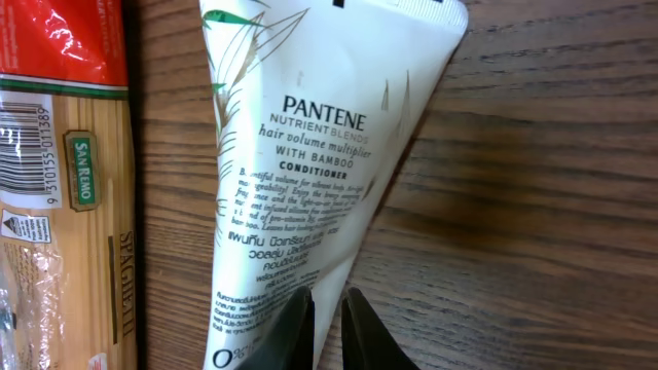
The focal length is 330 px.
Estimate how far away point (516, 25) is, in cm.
9.9
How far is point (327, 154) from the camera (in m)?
0.081
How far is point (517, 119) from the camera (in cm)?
10.3
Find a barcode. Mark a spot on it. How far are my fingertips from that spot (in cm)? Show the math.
Where the fingertips would meet: pixel (325, 306), depth ≈ 9.5 cm
Barcode: pixel (28, 148), depth ≈ 12.6 cm
Ahead = object depth - fingertip depth = 12.6 - 9.5 = 3.1 cm
Right of the fingertips ≈ -11.4 cm
Down from the fingertips ≈ -4.8 cm
Straight-line distance = √(ahead² + right² + down²) = √(3.1² + (-11.4)² + (-4.8)²) = 12.8 cm
